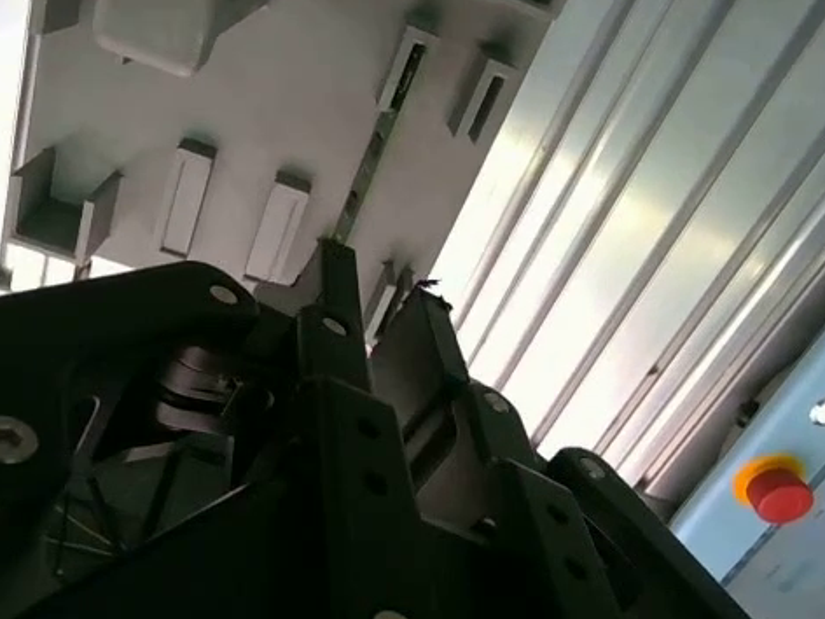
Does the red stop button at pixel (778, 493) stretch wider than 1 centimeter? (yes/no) Yes
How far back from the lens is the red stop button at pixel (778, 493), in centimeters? 35.5 centimeters
